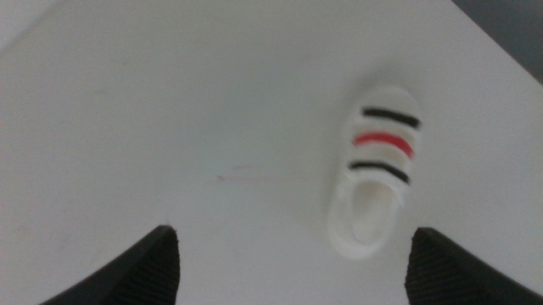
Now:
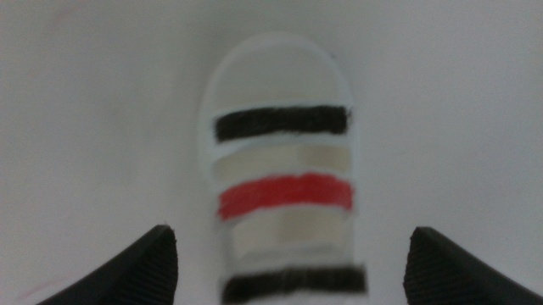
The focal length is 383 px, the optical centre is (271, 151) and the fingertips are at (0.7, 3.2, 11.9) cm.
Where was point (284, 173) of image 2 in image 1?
[388, 133]
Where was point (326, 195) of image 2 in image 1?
[403, 148]
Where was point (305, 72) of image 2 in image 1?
[404, 102]
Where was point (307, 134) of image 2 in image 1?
[401, 123]
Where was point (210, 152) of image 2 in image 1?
[356, 120]
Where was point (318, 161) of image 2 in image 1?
[403, 134]
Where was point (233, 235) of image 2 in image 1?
[357, 153]
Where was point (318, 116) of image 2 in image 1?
[407, 118]
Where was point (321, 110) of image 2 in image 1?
[408, 117]
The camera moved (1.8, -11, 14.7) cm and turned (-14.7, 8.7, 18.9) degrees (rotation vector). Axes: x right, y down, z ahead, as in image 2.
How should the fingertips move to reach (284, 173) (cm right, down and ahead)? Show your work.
Same point in image 1: (388, 133)
Lens distortion: small
Corrected for the turn = (388, 133) rotated by (14.7, -8.7, -18.9) degrees = (304, 6)
Disparity in y = 6 - 173 = -167 px
Pixels from centre = 6 - 151 = -145 px
Depth = (focal length * move down - pixels from centre * move ahead) / disparity = (383 * (-11) - (-145) * 14.7) / (-167) = (-4213 - (-2131.5)) / (-167) = -2081.5 / (-167) = 12.5 cm
Right of the camera = (x - centre x) * depth / focal length = (284 - 271) * 12.5 / 383 = 0.4 cm
Down from the camera = (y - centre y) * depth / focal length = (173 - 151) * 12.5 / 383 = 0.7 cm
From the fingertips = (right, down, depth) - fingertips = (0.4, 0.7, 12.5) - (0.7, 3.2, 11.9) = (-0.3, -2.5, 0.6) cm
Between the fingers? no
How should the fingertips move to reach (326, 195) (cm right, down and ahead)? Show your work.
Same point in image 1: (403, 148)
Lens distortion: small
Corrected for the turn = (403, 148) rotated by (14.7, -8.7, -18.9) degrees = (322, 17)
Disparity in y = 17 - 195 = -178 px
Pixels from centre = 17 - 151 = -134 px
Depth = (focal length * move down - pixels from centre * move ahead) / disparity = (383 * (-11) - (-134) * 14.7) / (-178) = (-4213 - (-1969.8)) / (-178) = -2243.2 / (-178) = 12.6 cm
Right of the camera = (x - centre x) * depth / focal length = (326 - 271) * 12.6 / 383 = 1.8 cm
Down from the camera = (y - centre y) * depth / focal length = (195 - 151) * 12.6 / 383 = 1.4 cm
From the fingertips = (right, down, depth) - fingertips = (1.8, 1.4, 12.6) - (0.7, 3.2, 11.9) = (1.1, -1.8, 0.7) cm
Between the fingers? maybe
